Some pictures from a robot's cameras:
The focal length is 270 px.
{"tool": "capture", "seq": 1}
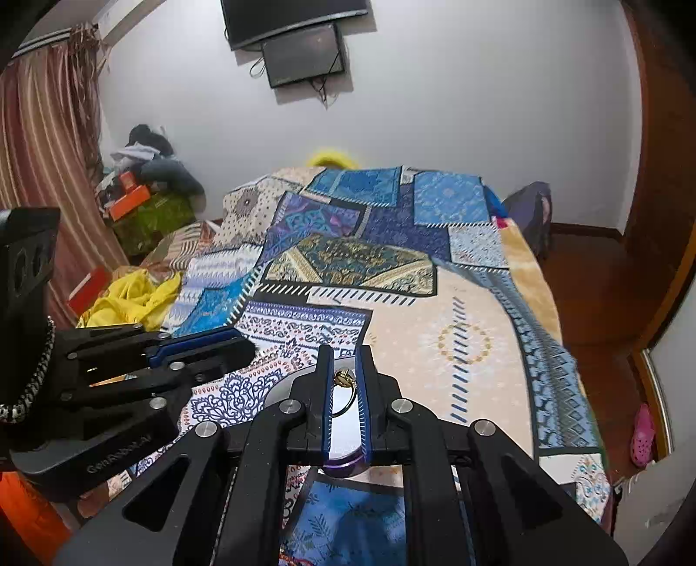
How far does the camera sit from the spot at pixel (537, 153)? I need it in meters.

About 1.056 metres

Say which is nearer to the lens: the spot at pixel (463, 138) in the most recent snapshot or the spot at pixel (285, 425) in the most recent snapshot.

The spot at pixel (285, 425) in the most recent snapshot

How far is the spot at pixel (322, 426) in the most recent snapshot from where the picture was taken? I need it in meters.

About 0.073 metres

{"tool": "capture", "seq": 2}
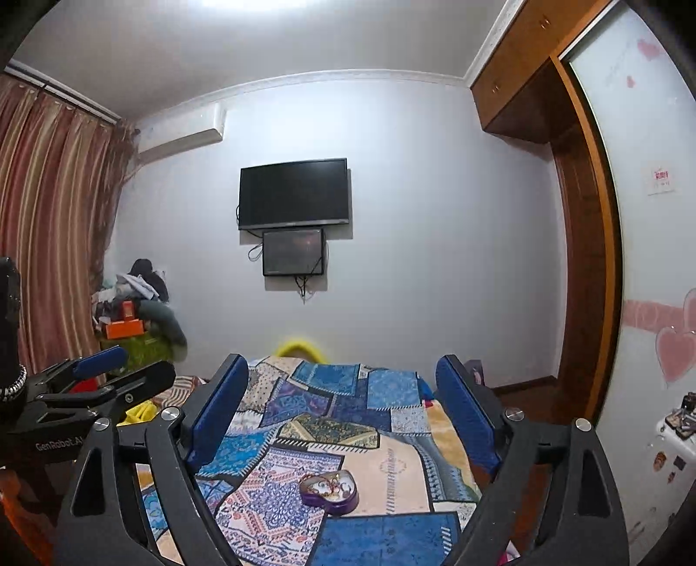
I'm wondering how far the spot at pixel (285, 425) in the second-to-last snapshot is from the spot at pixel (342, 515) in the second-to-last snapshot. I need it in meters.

About 0.141 metres

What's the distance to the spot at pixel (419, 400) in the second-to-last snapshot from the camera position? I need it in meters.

About 0.207 metres

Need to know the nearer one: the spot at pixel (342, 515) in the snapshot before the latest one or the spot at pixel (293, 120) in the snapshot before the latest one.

The spot at pixel (342, 515) in the snapshot before the latest one

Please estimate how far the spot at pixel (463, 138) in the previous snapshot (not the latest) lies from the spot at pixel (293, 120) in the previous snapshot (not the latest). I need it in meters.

About 0.912 metres

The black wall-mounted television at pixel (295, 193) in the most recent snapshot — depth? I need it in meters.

About 1.638 metres

